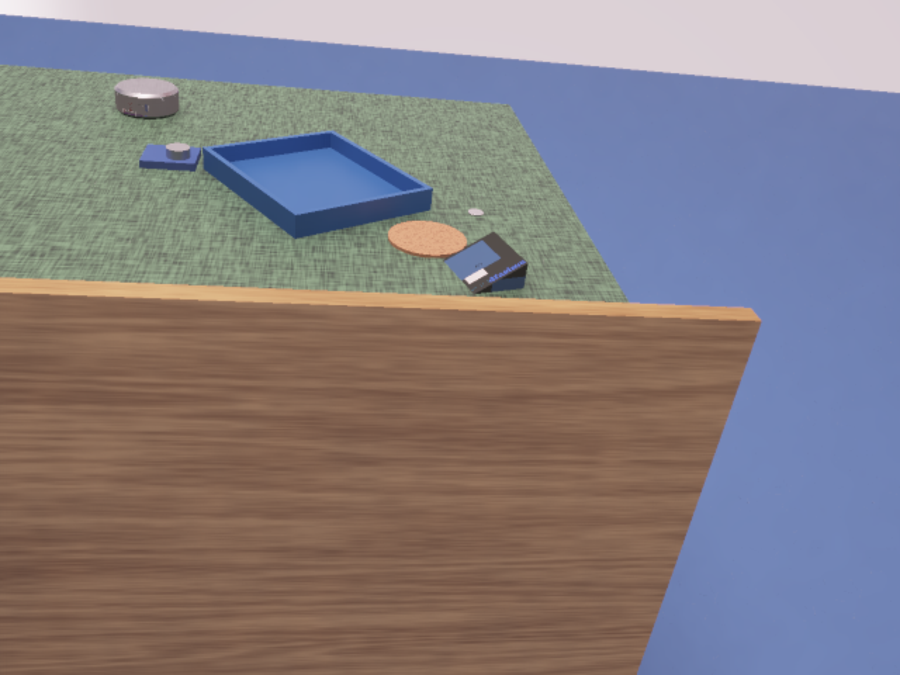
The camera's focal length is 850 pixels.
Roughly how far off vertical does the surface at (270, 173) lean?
approx. 90 degrees
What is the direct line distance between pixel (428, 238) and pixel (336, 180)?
approx. 177 mm
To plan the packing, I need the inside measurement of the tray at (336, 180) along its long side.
approx. 206 mm
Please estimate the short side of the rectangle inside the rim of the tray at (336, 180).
approx. 172 mm
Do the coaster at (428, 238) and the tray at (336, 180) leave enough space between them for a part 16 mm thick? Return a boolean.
true
